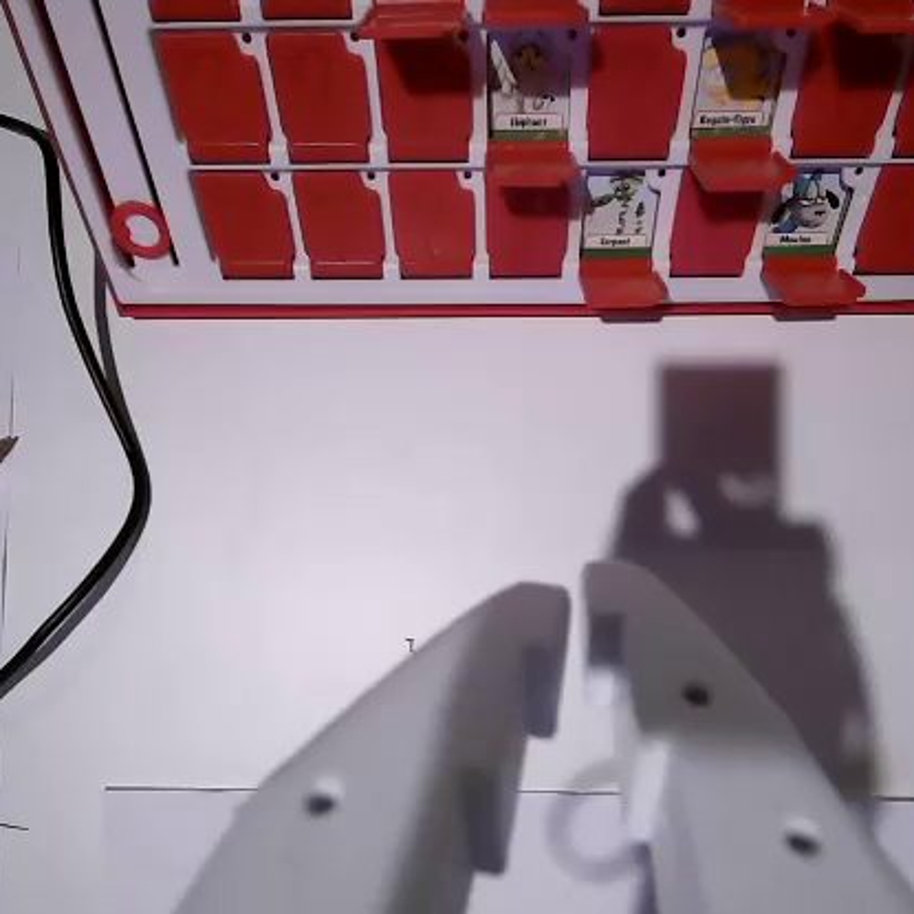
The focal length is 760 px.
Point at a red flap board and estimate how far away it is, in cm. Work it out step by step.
Position in the image: (210, 75)
Opposite edges: (170, 104), (261, 87)
Size in the image = √((261 - 170)² + (104 - 87)²) = 93 px
True size ≈ 2.8 cm
Depth = focal length × true size / size in the image = 760 × 2.8 / 93 = 22.9 cm
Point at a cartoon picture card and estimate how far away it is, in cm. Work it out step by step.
Position in the image: (527, 78)
Opposite edges: (490, 83), (569, 83)
Size in the image = 569 - 490 = 79 px
True size ≈ 2.4 cm
Depth = focal length × true size / size in the image = 760 × 2.4 / 79 = 23.1 cm
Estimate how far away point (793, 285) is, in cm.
26.0
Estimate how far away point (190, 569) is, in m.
0.28
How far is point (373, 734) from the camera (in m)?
0.07
